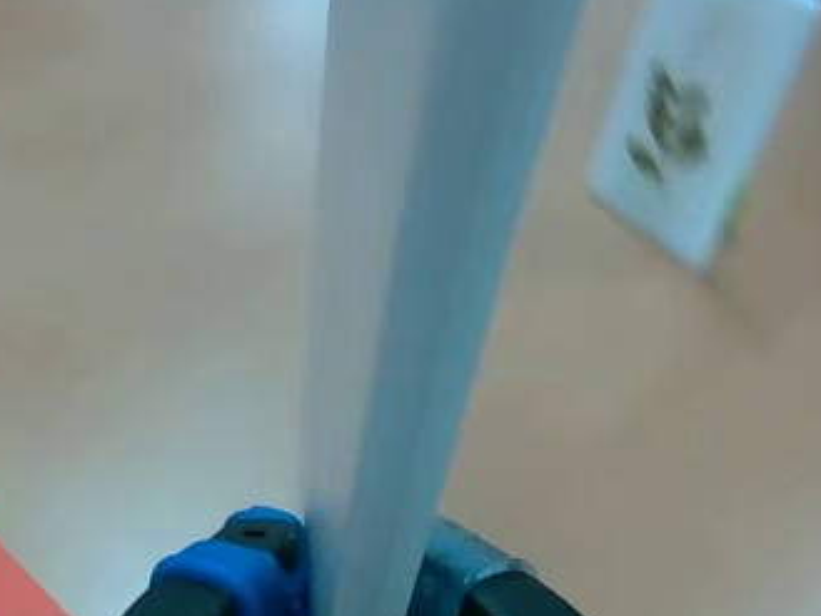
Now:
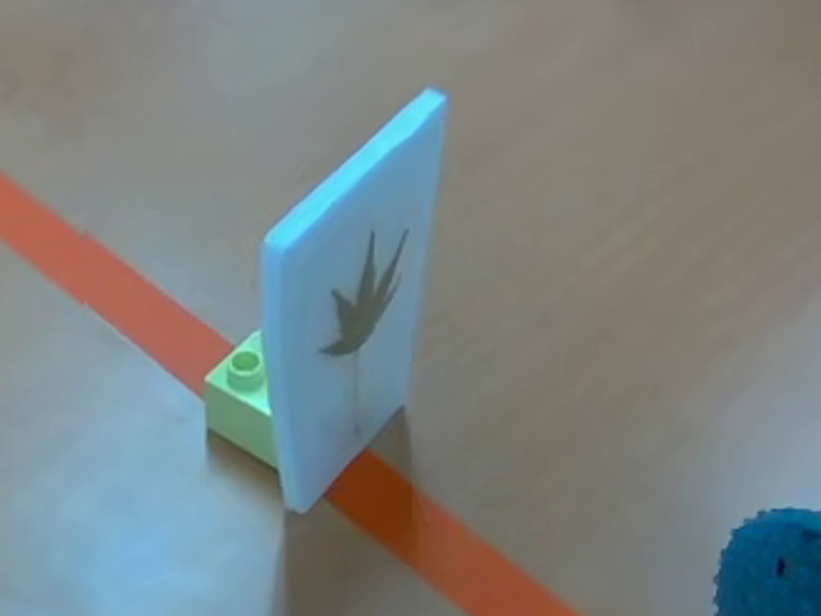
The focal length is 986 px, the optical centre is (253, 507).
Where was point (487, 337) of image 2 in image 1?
out of view
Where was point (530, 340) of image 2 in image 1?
out of view
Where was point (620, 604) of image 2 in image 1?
out of view
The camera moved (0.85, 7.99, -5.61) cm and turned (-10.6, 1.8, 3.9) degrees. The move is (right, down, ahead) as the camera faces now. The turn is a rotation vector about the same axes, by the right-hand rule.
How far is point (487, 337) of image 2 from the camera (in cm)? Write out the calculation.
Match in image 1: out of view, so can't triangulate
Estimated depth ~ 27.7 cm
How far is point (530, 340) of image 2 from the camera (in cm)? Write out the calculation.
Match in image 1: out of view, so can't triangulate
Estimated depth ~ 27.7 cm
